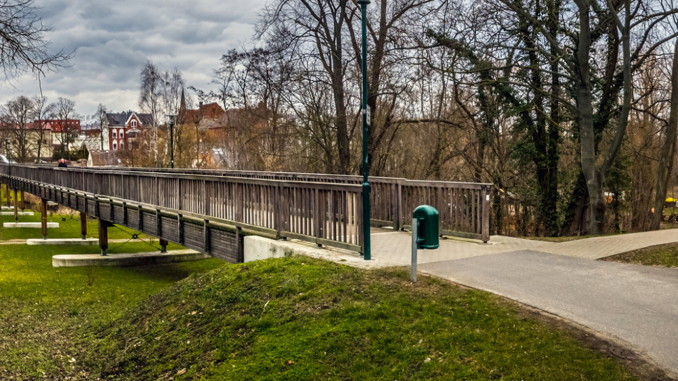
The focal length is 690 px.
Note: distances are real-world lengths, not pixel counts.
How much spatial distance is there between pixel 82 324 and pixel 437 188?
299 inches

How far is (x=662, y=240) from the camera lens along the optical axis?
14.6 meters

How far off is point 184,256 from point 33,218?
75.9 feet

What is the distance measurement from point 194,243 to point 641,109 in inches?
542

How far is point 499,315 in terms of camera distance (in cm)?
799

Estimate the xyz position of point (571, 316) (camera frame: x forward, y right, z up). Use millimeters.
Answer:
(8106, 2666, -1422)

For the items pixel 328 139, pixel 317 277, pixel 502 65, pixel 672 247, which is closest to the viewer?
pixel 317 277

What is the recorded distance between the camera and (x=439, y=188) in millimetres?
14351

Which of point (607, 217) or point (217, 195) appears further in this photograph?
point (607, 217)

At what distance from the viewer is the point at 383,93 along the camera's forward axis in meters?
25.8

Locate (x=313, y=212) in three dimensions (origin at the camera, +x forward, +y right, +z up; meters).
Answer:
(12.44, -0.45, -0.38)

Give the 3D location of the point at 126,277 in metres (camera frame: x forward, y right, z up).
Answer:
(21.27, -6.51, -2.64)

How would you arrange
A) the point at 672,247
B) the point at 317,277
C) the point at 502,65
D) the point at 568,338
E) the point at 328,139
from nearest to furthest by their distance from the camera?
the point at 568,338 → the point at 317,277 → the point at 672,247 → the point at 502,65 → the point at 328,139

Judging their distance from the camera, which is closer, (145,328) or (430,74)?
(145,328)

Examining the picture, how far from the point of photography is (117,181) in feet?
72.5

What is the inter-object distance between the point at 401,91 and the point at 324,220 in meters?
14.7

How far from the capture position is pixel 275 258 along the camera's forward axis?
12.1 meters

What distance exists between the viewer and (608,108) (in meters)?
21.7

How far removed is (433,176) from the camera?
30.6 meters

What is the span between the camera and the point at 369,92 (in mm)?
25266

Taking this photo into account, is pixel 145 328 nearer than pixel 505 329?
No

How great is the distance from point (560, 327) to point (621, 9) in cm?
1535

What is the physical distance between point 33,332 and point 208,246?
3.88 m
